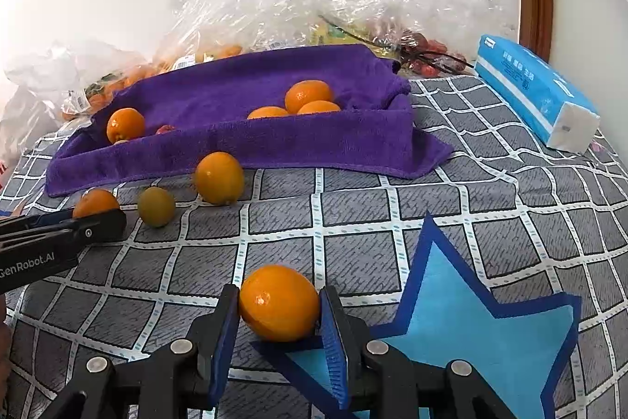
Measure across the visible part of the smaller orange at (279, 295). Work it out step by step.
Real size: about 3.1 cm
Edges: (279, 265), (279, 342)
Size in pixels = 342 - 265 = 77 px
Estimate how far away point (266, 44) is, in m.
0.35
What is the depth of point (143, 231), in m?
0.18
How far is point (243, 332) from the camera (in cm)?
12.0
